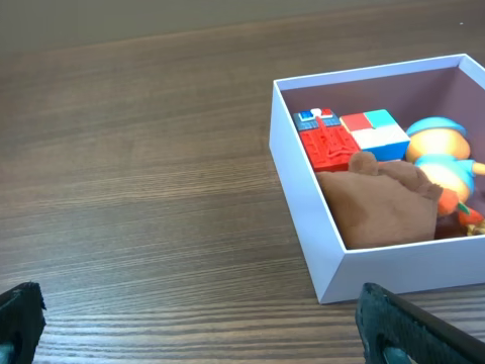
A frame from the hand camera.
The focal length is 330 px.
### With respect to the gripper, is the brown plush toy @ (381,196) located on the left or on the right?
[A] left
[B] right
B

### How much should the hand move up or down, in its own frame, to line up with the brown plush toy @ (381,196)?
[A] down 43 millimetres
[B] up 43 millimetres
A

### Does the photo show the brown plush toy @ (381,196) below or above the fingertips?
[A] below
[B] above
B

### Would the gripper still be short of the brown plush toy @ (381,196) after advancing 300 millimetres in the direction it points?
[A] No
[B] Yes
A

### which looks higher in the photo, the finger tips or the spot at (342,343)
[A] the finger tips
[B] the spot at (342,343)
A

